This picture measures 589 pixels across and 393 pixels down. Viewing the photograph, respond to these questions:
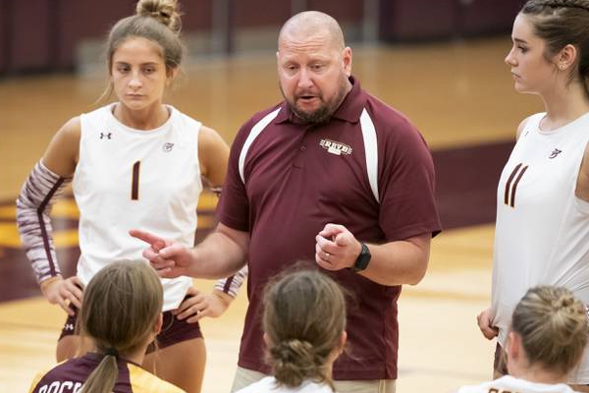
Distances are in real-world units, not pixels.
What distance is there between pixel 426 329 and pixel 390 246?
6.95 metres

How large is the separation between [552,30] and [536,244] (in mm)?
569

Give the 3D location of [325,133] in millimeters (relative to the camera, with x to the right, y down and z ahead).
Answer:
(85, -173, 7925)

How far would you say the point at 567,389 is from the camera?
250 inches

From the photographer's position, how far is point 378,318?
786 centimetres

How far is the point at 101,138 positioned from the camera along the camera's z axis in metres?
9.33

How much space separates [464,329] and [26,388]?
295 centimetres

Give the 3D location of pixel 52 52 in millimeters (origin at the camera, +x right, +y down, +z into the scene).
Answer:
(-2854, -1696, 34105)

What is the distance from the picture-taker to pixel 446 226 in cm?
1964

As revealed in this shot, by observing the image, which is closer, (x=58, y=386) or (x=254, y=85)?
(x=58, y=386)

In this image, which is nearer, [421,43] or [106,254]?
[106,254]

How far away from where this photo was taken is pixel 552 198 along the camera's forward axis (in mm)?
7622

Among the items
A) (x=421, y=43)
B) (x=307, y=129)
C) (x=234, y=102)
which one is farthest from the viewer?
(x=421, y=43)

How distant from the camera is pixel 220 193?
30.1 feet

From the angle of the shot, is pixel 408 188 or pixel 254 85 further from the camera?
pixel 254 85

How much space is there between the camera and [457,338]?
46.6 feet

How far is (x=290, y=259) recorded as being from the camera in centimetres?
787

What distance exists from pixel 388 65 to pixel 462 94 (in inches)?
179

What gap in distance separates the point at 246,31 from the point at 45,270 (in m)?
29.0

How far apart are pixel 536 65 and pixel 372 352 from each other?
0.89 m

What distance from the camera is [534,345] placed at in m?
6.36

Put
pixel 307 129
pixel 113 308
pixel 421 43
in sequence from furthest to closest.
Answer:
pixel 421 43, pixel 307 129, pixel 113 308

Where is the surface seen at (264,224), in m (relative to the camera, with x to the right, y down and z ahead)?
(-0.08, 0.08, 7.96)
